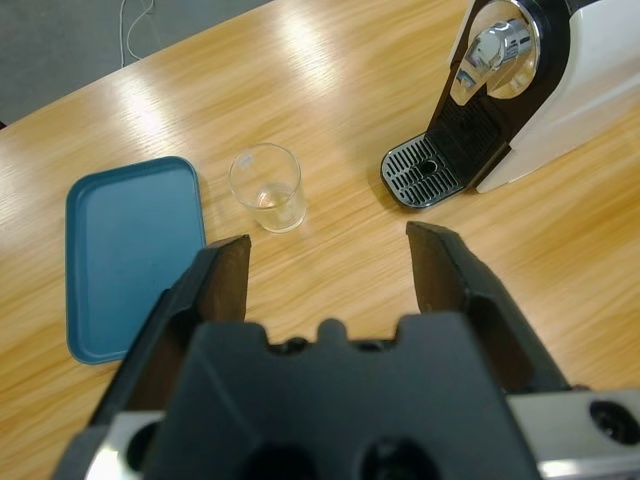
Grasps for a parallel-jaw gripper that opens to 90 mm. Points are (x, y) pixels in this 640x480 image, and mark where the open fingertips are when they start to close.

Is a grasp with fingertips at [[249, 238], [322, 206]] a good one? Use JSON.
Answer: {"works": false, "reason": "slips"}

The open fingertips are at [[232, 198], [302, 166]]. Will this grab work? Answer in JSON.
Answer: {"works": true}

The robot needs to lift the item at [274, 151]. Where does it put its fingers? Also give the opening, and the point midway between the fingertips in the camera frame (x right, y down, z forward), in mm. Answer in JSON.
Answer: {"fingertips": [[230, 201], [305, 165]], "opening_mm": 90, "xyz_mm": [-64, -83, 324]}

